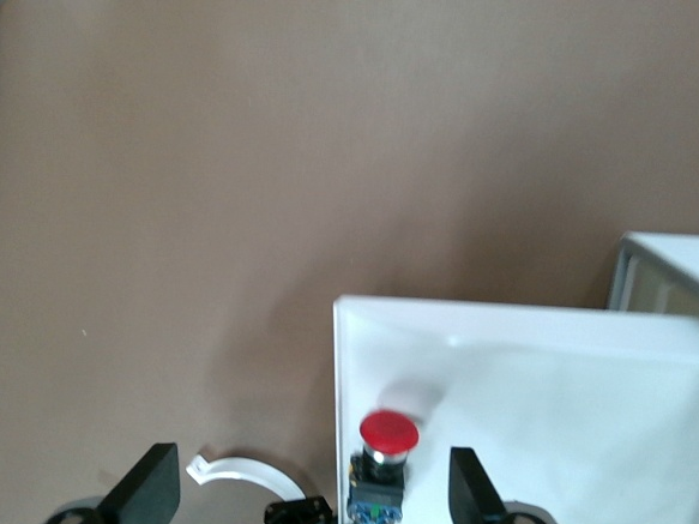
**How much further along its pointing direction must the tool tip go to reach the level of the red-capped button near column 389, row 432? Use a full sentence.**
The forward offset of the red-capped button near column 389, row 432 from the gripper's fingertips along the approach axis is 0.144m.

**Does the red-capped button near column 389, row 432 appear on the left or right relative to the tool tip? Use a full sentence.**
In this image, the red-capped button near column 389, row 432 sits on the gripper's right.

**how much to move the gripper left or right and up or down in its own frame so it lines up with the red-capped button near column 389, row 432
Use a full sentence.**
Aligning the claw with the red-capped button near column 389, row 432 in the end effector's frame takes 0.040m to the right and 0.054m down.

